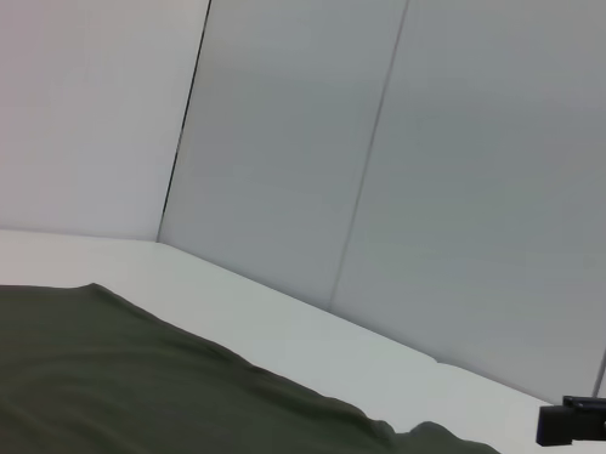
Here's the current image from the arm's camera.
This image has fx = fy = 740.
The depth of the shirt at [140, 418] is 21.2 in.
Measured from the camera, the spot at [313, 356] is 32.2 in away.
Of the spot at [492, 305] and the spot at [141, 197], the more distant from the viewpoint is the spot at [141, 197].
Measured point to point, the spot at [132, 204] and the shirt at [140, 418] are 28.8 in apart.
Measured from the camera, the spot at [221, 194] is 47.5 in away.
